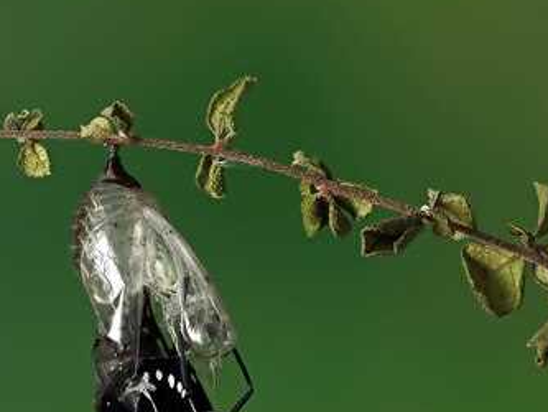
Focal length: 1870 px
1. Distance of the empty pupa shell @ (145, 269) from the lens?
23.8 cm
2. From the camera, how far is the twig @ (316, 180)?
20.8 cm
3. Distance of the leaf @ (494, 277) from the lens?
20.9 cm
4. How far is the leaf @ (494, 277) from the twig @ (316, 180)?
2.3 cm
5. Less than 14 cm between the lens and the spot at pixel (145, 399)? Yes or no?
no
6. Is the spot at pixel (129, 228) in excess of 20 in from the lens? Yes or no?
no
